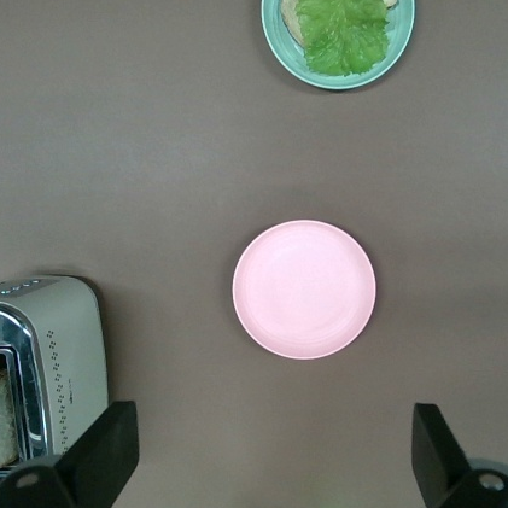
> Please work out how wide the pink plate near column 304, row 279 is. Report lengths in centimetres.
It measures about 19.8 centimetres.
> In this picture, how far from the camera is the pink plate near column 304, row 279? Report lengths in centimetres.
The pink plate near column 304, row 279 sits about 66.8 centimetres away.
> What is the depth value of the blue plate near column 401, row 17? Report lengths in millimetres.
About 604 millimetres from the camera.
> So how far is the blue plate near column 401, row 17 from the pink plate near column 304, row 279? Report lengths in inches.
Straight line: 14.6 inches.
